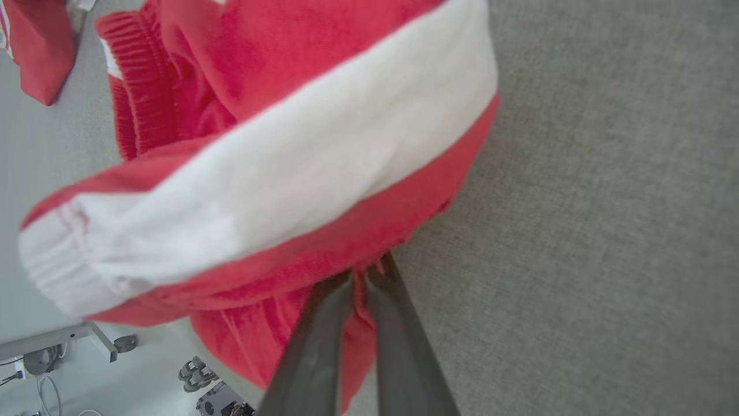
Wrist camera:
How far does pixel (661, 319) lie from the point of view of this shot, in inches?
I'd estimate 2.9 in.

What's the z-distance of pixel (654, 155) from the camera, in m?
I'd estimate 0.072 m.

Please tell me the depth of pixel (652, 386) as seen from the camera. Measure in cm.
Its depth is about 7.5 cm.

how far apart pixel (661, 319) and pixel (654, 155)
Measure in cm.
Estimated: 4.4 cm.

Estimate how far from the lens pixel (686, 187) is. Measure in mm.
69 mm or so.

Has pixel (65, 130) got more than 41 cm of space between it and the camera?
no

